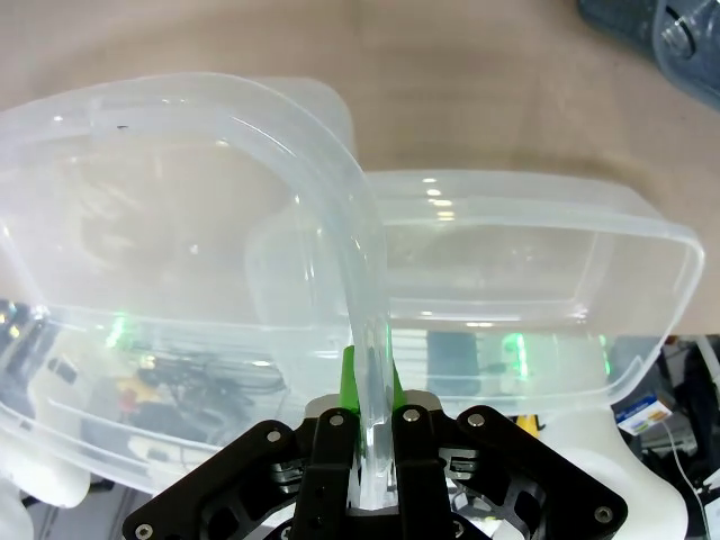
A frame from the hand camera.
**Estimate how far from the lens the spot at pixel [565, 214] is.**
222mm.

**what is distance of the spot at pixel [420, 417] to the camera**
116mm.

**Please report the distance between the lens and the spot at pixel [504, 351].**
416mm.

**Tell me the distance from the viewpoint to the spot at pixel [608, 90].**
246mm.

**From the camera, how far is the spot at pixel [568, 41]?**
228mm.

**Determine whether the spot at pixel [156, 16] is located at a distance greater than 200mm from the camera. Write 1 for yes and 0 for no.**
1

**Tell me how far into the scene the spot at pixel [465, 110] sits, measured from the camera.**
277mm.

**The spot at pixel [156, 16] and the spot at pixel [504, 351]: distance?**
451mm.

